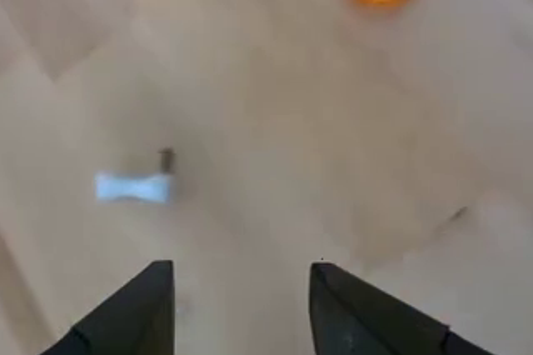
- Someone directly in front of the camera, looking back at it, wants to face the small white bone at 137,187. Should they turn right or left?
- Right.
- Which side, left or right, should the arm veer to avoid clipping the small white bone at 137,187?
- Right.
